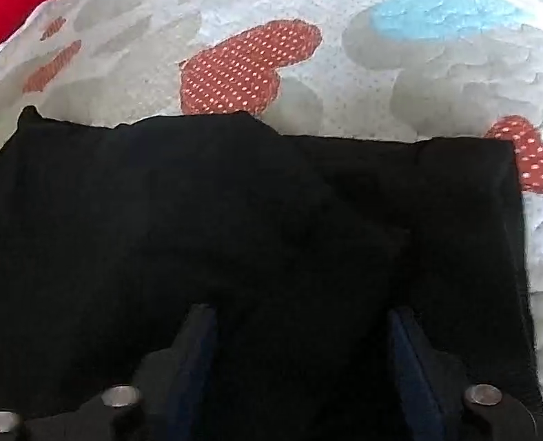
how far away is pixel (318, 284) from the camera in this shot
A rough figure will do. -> 13 centimetres or so.
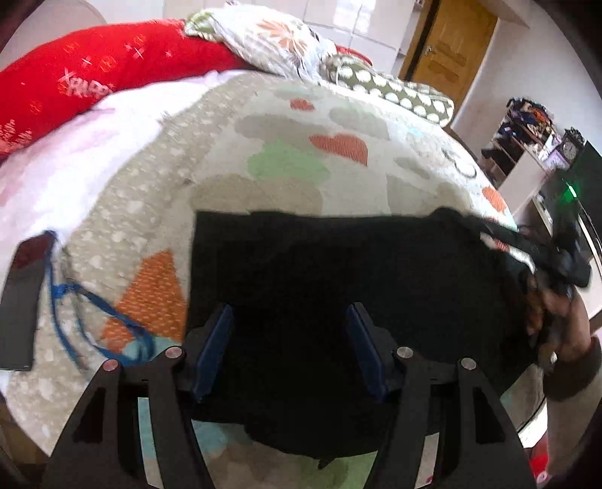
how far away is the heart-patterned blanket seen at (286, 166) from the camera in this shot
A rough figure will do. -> 26 centimetres or so.
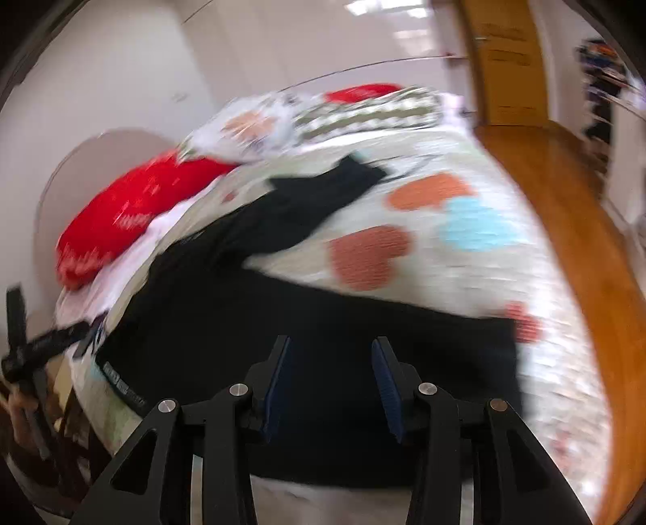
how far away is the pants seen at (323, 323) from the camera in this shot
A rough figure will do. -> 20 centimetres or so.
